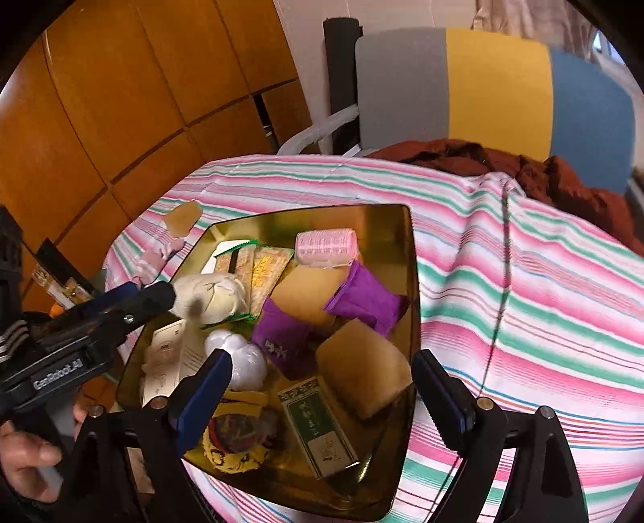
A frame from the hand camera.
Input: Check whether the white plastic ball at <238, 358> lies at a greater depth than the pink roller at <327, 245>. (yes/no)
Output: no
